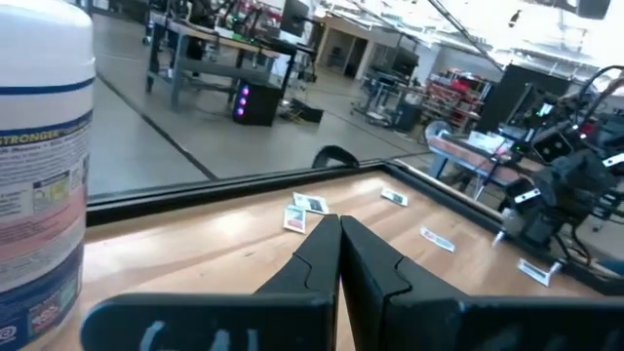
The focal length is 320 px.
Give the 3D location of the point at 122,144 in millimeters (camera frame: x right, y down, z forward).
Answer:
(-1296, -222, 2112)

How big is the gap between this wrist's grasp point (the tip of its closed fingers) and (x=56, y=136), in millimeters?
139

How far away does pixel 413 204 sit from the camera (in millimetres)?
657

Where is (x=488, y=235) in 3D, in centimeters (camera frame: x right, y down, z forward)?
(35.1, 11.6, 63.2)

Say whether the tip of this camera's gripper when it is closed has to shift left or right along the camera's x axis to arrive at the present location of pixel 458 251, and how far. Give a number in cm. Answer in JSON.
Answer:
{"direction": "right", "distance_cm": 23.0}

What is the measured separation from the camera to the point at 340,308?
32.8cm

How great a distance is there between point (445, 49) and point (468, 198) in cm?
418.0

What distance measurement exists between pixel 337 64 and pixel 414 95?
127.9 cm

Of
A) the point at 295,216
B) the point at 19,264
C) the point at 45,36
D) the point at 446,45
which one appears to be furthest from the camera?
the point at 446,45

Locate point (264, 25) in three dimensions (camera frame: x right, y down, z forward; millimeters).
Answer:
(-509, -1551, 3207)

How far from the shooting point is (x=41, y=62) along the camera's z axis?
0.422 feet

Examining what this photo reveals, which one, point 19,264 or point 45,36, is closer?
point 45,36

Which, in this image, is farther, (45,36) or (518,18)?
(518,18)

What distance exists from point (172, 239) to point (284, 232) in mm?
143

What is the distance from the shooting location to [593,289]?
0.565m

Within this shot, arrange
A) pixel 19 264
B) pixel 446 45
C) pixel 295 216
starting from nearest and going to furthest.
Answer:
pixel 19 264 → pixel 295 216 → pixel 446 45

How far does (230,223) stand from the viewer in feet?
1.322

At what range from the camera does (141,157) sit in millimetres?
2043

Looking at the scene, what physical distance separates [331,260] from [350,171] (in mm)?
627

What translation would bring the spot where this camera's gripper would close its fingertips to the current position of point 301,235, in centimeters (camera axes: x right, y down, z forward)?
(-2.8, 6.0, 32.6)

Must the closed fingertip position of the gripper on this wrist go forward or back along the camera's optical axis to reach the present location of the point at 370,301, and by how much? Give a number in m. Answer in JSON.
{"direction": "back", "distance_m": 0.040}

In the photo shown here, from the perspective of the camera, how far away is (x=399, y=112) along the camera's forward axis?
416.7 centimetres

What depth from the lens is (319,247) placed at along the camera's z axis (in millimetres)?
79

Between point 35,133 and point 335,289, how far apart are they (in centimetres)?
15.2

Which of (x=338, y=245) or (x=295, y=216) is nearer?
(x=338, y=245)

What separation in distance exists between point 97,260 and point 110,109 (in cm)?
281.4

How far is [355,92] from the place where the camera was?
15.061 feet
